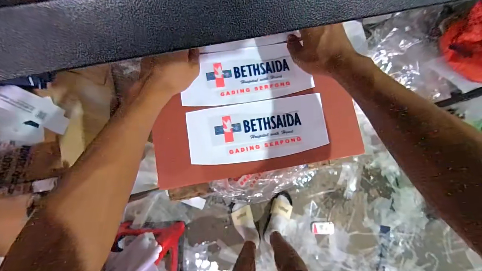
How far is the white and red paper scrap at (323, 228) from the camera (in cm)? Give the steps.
Edges: (311, 228), (334, 228)
Real size ≈ 12.5 cm
Apparent size = 334 - 311 = 23 px
Focal length ≈ 220 px
Depth = focal length · real size / apparent size = 220 · 12.5 / 23 = 119.6 cm
